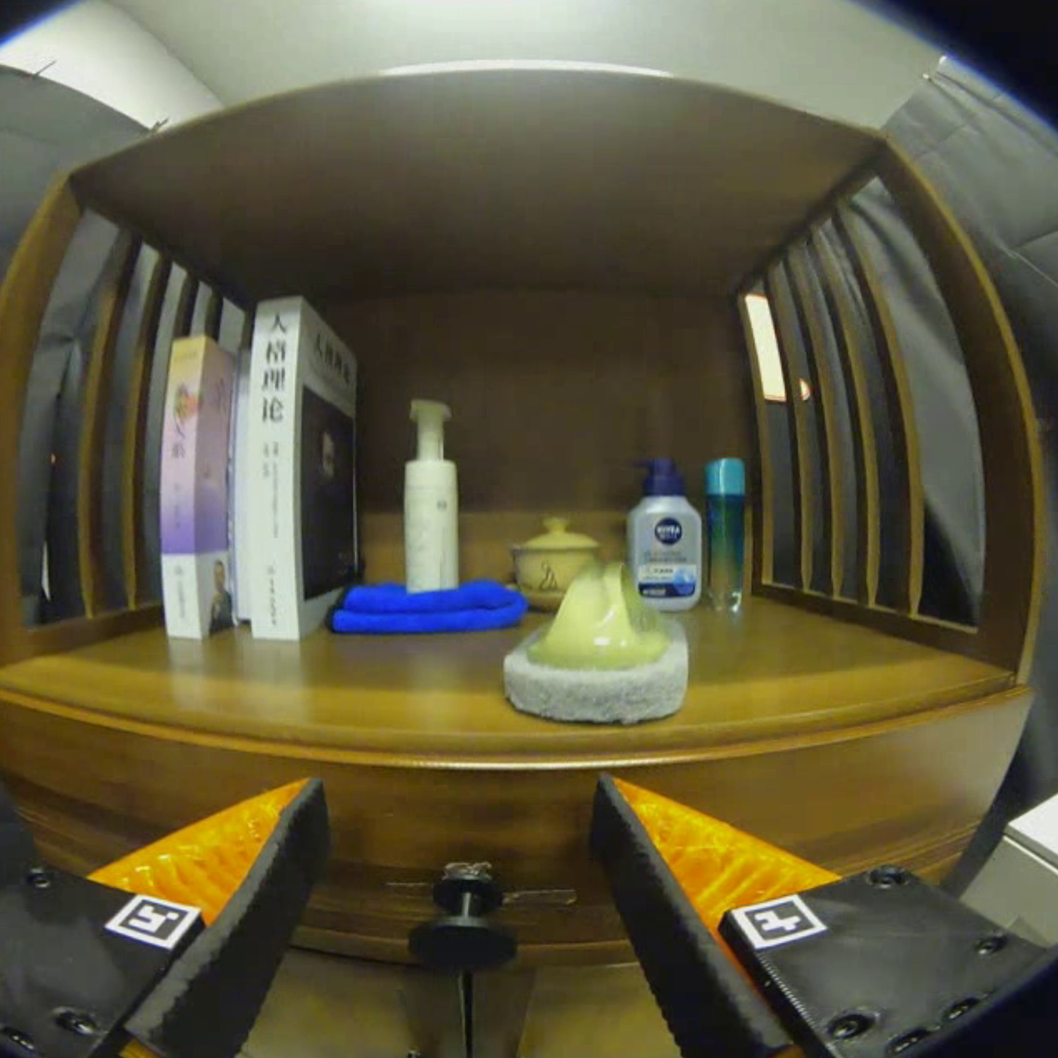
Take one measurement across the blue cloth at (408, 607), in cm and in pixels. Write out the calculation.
Physical size ≈ 13.4 cm
Edges: (333, 610), (525, 604)
Apparent size = sqrt((525 - 333)^2 + (610 - 604)^2) = 192 px
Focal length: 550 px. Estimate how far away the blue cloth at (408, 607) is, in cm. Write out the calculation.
Distance from the camera = focal length * physical size / apparent size = 550 * 13.4 / 192 = 38.4 cm
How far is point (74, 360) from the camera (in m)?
0.707
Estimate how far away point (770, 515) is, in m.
0.475
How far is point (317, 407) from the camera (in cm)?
38.0
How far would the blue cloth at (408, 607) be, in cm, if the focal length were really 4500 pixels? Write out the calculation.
Distance from the camera = focal length * physical size / apparent size = 4500 * 13.4 / 192 = 314.1 cm
